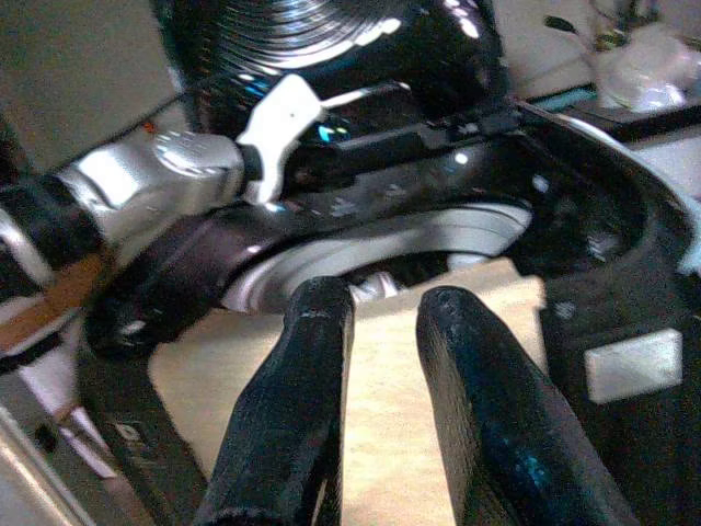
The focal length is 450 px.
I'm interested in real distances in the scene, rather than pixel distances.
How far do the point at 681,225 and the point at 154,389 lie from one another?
453mm

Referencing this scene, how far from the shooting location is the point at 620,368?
32.0 cm

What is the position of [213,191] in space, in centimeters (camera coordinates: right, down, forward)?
(-11.3, -5.5, 36.5)

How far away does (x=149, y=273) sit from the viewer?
1.641ft

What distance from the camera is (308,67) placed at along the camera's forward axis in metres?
0.597

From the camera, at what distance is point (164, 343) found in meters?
0.424

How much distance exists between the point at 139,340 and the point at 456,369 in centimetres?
41.9

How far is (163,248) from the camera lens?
1.743ft

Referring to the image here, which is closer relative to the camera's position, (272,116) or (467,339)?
(467,339)

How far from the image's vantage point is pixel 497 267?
0.365 meters

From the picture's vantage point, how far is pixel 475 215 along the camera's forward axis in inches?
25.21

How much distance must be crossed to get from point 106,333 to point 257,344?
0.163 meters

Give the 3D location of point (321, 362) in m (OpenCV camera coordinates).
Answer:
(-0.005, 0.016, 0.069)

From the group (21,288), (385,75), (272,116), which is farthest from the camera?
(385,75)

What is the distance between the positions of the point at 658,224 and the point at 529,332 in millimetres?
117

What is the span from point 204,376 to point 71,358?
0.468ft

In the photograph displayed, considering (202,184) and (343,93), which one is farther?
(343,93)

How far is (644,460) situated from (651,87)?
0.750 m

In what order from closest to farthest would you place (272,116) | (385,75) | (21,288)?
(21,288), (272,116), (385,75)

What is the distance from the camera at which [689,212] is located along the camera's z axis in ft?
1.187

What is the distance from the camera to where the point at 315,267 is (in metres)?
0.755

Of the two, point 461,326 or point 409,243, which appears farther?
point 409,243

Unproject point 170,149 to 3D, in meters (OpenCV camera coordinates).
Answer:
(-0.138, -0.083, 0.340)
